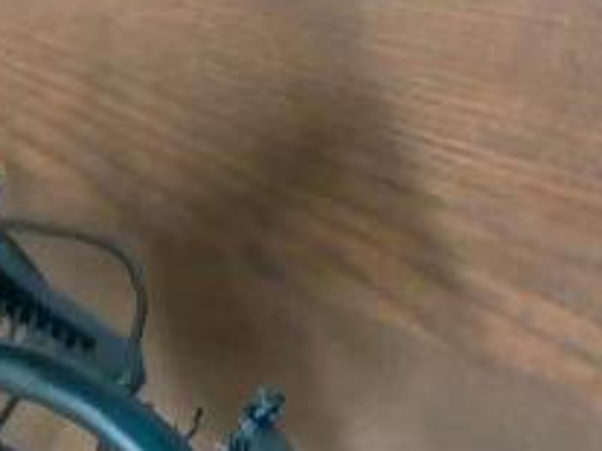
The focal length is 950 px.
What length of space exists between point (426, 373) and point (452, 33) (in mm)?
167

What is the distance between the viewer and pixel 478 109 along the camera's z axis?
17.44 inches

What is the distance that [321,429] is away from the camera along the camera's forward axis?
0.41 metres

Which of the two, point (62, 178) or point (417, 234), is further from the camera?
point (62, 178)

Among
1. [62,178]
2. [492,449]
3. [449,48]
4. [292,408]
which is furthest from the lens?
[62,178]

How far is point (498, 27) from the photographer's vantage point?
1.498 ft

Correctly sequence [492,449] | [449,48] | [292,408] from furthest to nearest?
1. [449,48]
2. [292,408]
3. [492,449]

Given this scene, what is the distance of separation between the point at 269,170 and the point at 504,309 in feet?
0.44

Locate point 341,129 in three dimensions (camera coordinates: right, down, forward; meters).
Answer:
(0.019, -0.047, 0.465)

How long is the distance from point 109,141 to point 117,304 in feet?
0.33

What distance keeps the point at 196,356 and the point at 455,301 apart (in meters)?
0.12

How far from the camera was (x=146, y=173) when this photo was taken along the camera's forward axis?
497 mm

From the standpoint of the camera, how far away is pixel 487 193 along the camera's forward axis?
0.42 m

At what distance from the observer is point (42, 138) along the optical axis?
53.5 cm

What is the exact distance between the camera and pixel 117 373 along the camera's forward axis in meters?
0.27

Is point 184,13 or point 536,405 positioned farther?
point 184,13

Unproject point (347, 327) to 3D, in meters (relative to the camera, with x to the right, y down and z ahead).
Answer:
(0.019, 0.044, 0.422)

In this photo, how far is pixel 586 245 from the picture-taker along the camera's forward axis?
40.1cm

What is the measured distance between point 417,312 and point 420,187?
59 millimetres

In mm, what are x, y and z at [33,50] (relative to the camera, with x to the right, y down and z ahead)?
(-167, -109, 570)

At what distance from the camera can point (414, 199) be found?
1.428ft

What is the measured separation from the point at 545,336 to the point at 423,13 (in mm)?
175
